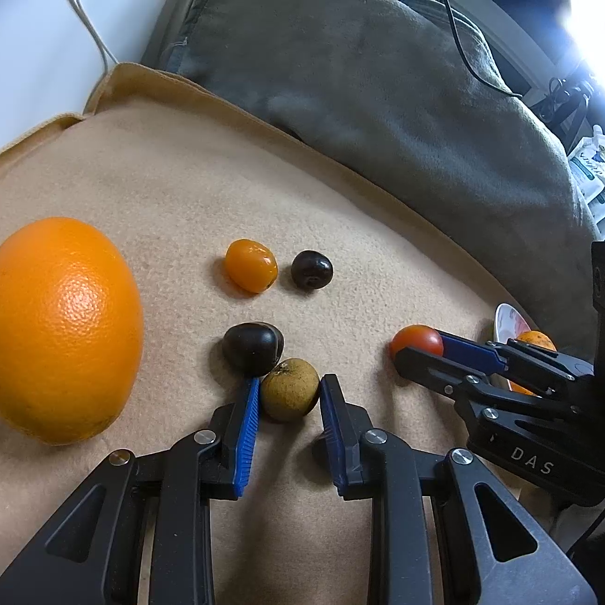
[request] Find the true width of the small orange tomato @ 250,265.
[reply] 2.7 cm.
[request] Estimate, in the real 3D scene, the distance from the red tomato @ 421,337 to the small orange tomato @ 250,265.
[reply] 10.5 cm.
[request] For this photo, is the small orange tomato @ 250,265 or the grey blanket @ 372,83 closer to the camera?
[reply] The small orange tomato.
